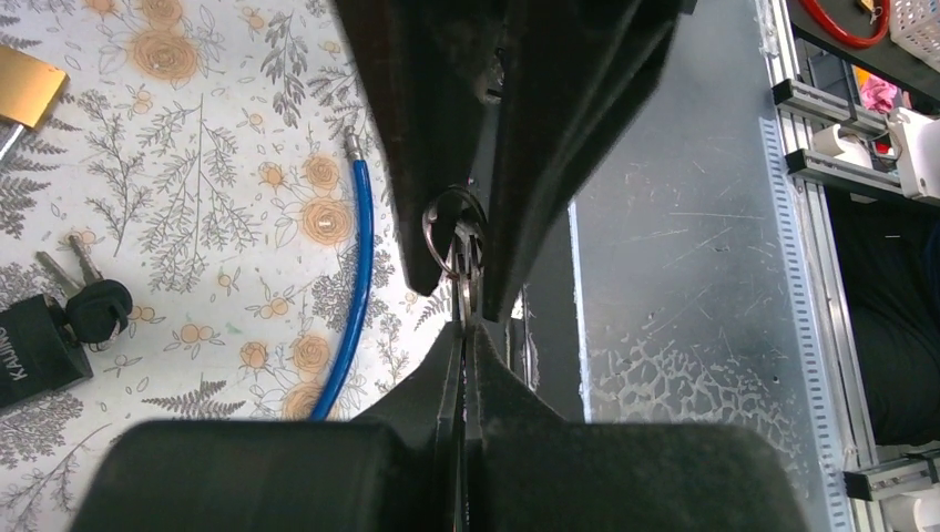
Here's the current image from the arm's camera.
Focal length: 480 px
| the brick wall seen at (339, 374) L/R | not in frame |
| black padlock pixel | (34, 357) |
